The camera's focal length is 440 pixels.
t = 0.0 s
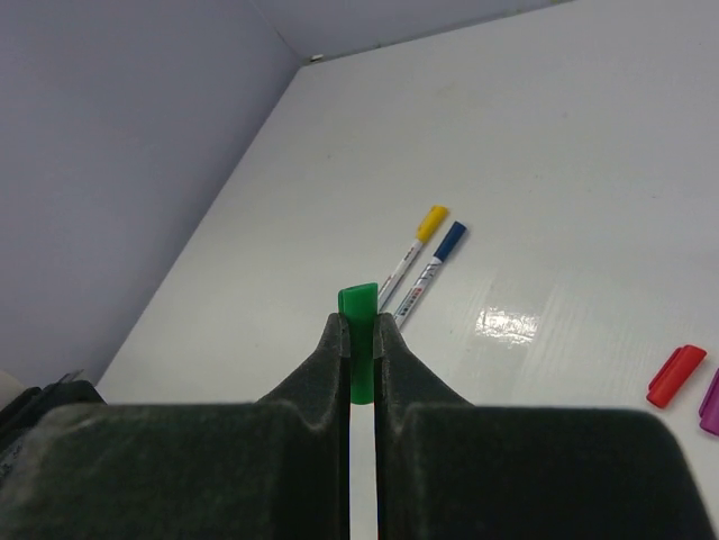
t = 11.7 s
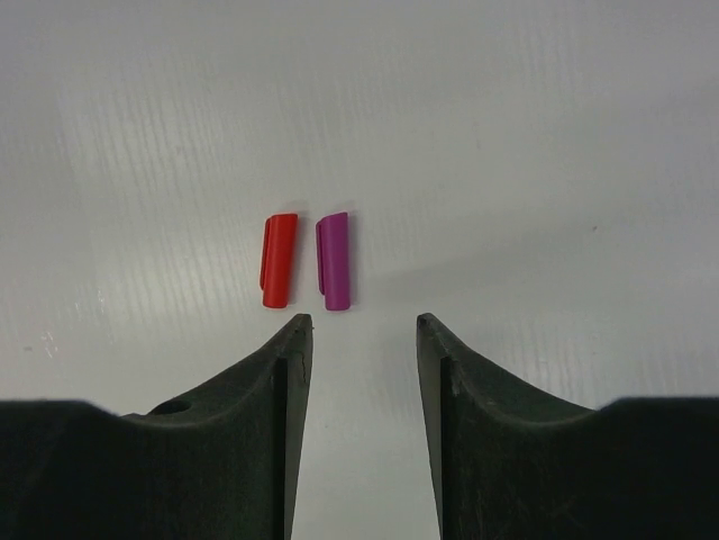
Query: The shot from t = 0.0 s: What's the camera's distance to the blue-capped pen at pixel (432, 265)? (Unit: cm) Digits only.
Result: 40.0
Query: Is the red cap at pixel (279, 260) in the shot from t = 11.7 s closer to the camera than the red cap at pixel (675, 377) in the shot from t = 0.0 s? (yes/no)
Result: yes
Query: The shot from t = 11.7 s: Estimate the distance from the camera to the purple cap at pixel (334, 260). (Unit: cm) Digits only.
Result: 18.7
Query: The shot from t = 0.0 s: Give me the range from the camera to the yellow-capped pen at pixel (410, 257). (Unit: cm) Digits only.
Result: 42.3
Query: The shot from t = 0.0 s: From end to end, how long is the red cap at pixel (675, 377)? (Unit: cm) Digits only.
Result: 4.3
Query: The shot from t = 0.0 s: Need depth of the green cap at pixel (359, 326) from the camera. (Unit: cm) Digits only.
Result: 13.1
